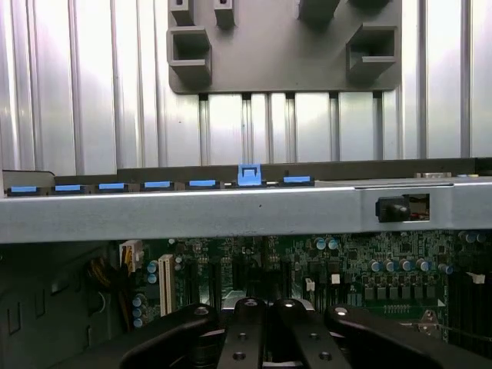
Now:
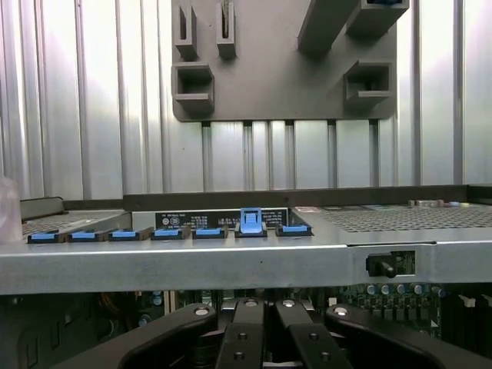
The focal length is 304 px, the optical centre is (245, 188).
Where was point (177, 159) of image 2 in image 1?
[174, 133]
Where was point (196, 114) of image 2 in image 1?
[193, 84]
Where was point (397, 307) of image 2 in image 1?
[402, 286]
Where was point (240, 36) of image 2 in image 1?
[238, 3]
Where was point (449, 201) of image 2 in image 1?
[456, 174]
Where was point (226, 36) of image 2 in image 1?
[224, 1]
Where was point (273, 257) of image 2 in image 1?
[273, 200]
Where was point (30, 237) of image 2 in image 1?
[10, 189]
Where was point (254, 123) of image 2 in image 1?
[254, 96]
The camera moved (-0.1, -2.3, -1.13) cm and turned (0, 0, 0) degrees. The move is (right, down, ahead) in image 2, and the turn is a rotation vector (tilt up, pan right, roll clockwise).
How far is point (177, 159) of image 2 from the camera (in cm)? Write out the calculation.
In image 1: (174, 133)
Lens distortion: small
Corrected for the turn = (174, 133) rotated by (0, 0, 0) degrees = (174, 133)
Shift in y = 133 - 159 = -26 px
Pixels from centre = 133 - 188 = -55 px
Depth = (focal length * move down - pixels from centre * move ahead) / shift = (304 * (-2.3) - (-55) * (-1.13)) / (-26) = (-699.2 - 62.15) / (-26) = -761.35 / (-26) = 29.3 cm
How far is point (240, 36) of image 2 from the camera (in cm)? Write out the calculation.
In image 1: (238, 3)
Lens distortion: small
Corrected for the turn = (238, 3) rotated by (0, 0, 0) degrees = (238, 3)
Shift in y = 3 - 36 = -33 px
Pixels from centre = 3 - 188 = -185 px
Depth = (focal length * move down - pixels from centre * move ahead) / shift = (304 * (-2.3) - (-185) * (-1.13)) / (-33) = (-699.2 - 209.05) / (-33) = -908.25 / (-33) = 27.5 cm
